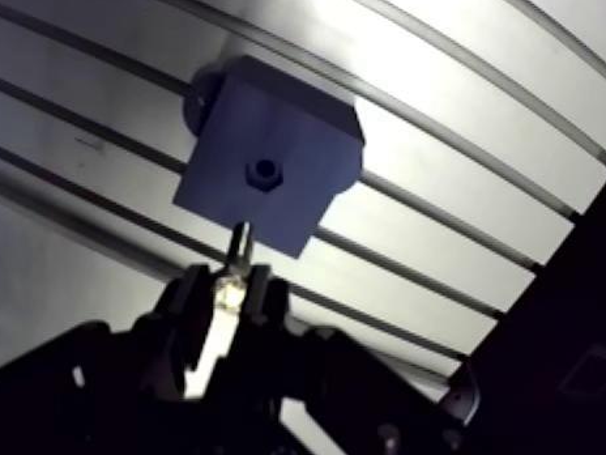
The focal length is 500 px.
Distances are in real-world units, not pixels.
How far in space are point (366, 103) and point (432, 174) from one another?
2.57 inches

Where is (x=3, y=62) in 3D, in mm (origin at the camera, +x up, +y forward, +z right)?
(114, 286, -207)

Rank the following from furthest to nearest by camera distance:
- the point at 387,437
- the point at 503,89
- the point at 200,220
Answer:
the point at 200,220 → the point at 503,89 → the point at 387,437

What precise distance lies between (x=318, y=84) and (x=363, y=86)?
1.15 inches

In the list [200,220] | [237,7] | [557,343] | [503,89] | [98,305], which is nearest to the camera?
[237,7]

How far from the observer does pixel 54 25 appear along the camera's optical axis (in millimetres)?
280

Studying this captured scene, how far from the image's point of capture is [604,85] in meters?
0.284

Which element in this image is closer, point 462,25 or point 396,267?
point 462,25

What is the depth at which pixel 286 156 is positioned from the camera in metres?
0.244

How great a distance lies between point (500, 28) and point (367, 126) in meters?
0.106

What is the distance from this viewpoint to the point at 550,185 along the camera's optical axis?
320 mm

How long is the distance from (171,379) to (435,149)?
23.9 centimetres

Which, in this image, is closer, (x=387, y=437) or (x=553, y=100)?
(x=387, y=437)

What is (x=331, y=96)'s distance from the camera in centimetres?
29.6

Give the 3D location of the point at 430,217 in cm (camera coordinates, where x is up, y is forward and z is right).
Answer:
(0.7, 33.9, 8.8)

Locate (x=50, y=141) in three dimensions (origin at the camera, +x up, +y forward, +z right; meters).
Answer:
(0.060, 0.313, -0.176)

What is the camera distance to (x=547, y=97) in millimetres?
291

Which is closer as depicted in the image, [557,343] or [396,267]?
[396,267]

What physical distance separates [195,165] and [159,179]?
9.1cm

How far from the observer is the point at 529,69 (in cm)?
28.4

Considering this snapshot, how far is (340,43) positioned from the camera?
28.2 cm

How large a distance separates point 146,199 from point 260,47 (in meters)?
0.129

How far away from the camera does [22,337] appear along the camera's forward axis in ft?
1.260
